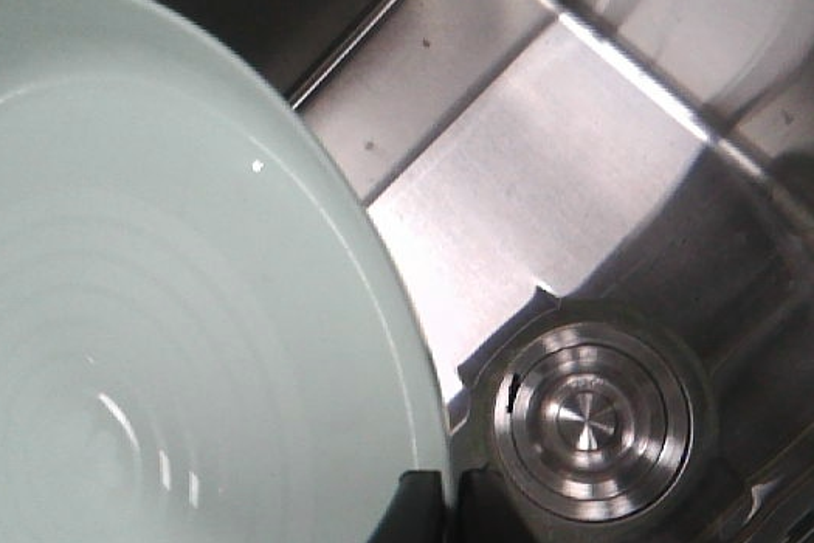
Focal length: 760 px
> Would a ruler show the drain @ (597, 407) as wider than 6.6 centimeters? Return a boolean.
True
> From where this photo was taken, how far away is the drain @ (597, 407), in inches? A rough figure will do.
Around 17 inches
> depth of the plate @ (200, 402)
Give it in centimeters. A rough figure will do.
Around 16 centimeters
